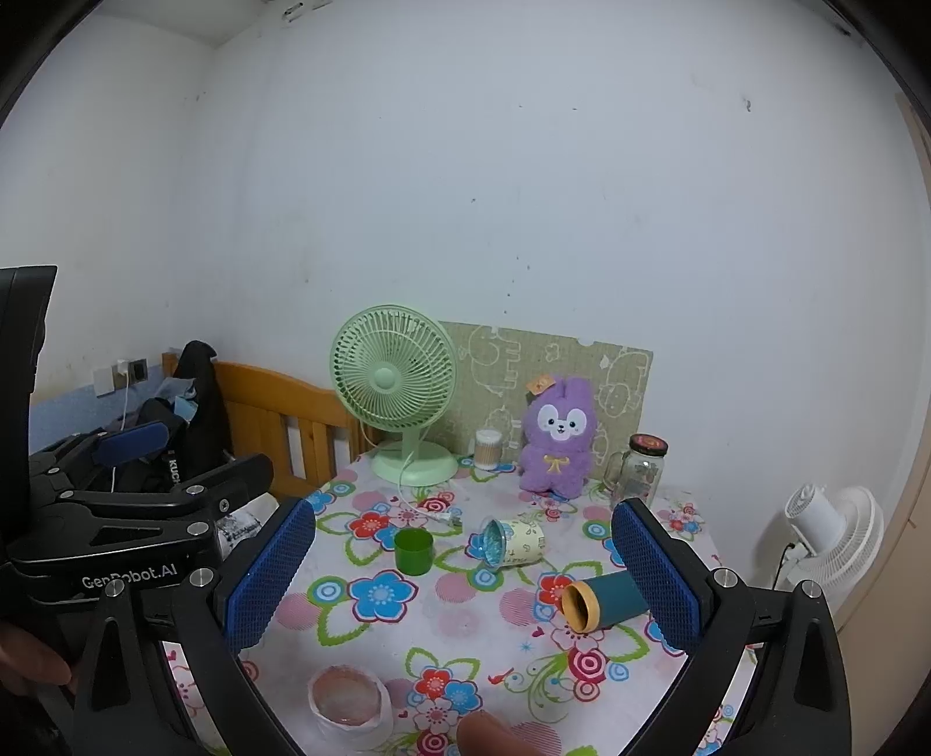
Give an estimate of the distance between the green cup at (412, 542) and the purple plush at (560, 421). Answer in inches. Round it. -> About 13 inches, straight-line.
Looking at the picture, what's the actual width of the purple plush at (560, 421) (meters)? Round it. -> 0.13 meters or so.
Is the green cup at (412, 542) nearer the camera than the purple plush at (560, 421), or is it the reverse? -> The green cup sits closer.
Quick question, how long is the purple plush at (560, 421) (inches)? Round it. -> Around 8 inches long.
